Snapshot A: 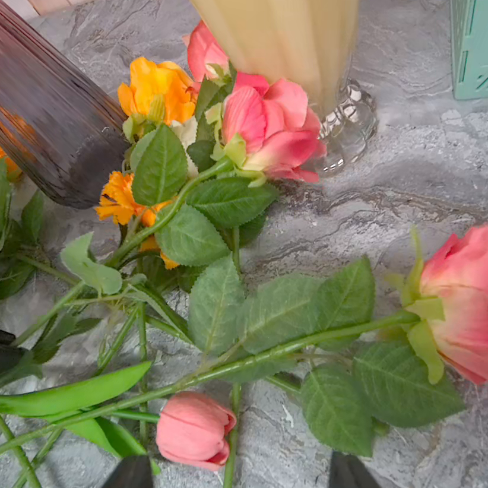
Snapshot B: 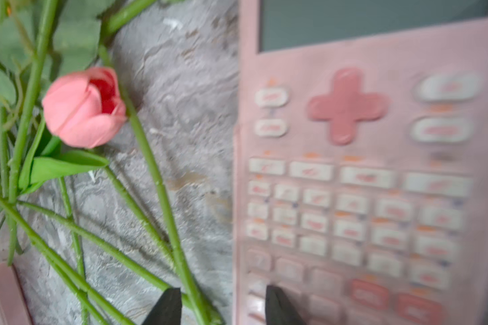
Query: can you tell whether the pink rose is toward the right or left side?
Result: left
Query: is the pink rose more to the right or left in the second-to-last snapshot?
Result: right
